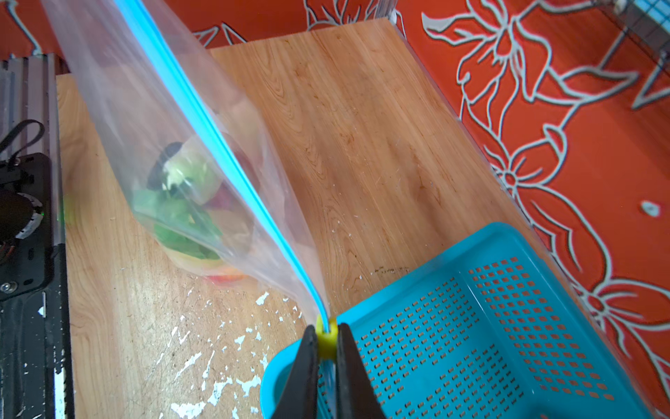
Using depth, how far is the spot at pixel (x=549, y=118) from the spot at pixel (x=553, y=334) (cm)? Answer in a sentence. The Euclidean distance from the spot at pixel (x=549, y=118) to the spot at pixel (x=553, y=334) measures 30.7 centimeters.
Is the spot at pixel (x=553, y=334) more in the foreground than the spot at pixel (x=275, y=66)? Yes
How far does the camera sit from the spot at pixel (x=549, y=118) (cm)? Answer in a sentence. From where the picture was taken, the spot at pixel (x=549, y=118) is about 38.3 centimeters away.
